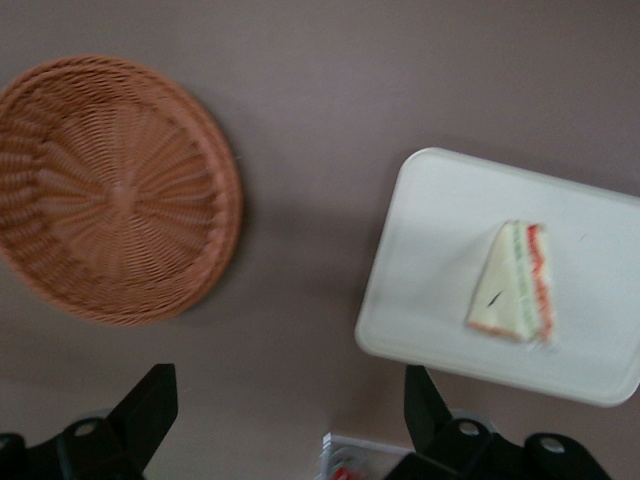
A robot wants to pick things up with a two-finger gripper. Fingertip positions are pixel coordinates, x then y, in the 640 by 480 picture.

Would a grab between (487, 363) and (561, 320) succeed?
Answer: No

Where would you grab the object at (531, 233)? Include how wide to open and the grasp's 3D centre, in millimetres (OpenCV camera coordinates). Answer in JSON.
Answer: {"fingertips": [[517, 342], [563, 275]], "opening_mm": 86, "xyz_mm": [230, 68, 409]}

